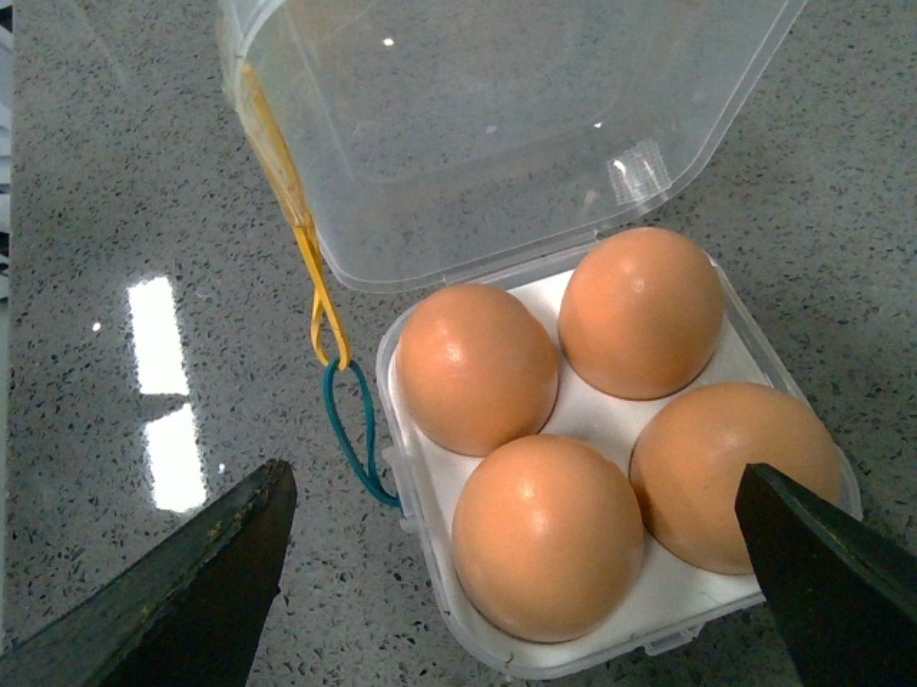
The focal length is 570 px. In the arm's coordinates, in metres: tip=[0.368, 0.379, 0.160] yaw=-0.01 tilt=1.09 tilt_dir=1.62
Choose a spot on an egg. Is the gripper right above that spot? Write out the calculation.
Egg: pixel (548, 538)
Spot straight below the gripper: (506, 509)
Error right in the picture ≈ 0.007 m
Error up in the picture ≈ -0.007 m
Picture right, in the arm's axes = (cos(yaw), sin(yaw)) = (cos(-0.01), sin(-0.01)) = (1.000, -0.010)
Picture up, in the arm's axes = (-sin(yaw), cos(yaw)) = (0.010, 1.000)
Move = error right * picture right + error up * picture up = 0.007 * (1.000, -0.010) + (-0.007) * (0.010, 1.000) = (0.007, -0.007) m
Goal = tip + move = (0.368, 0.379) + (0.007, -0.007) = (0.375, 0.372) m
Length of the move = sqrt(0.007^2 + (-0.007)^2) = 0.010 m
Lined up (within 0.02 m)? 0.010 < 0.02, so yes
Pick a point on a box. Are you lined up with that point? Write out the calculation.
Box: pixel (596, 415)
Spot straight below the gripper: (506, 509)
Error right in the picture ≈ 0.024 m
Error up in the picture ≈ 0.030 m
Picture right, in the arm's axes = (cos(yaw), sin(yaw)) = (cos(-0.01), sin(-0.01)) = (1.000, -0.010)
Picture up, in the arm's axes = (-sin(yaw), cos(yaw)) = (0.010, 1.000)
Move = error right * picture right + error up * picture up = 0.024 * (1.000, -0.010) + 0.030 * (0.010, 1.000) = (0.024, 0.030) m
Goal = tip + move = (0.368, 0.379) + (0.024, 0.030) = (0.392, 0.409) m
Length of the move = sqrt(0.024^2 + 0.030^2) = 0.038 m
Lined up (within 0.02 m)? 0.038 >= 0.02, so no
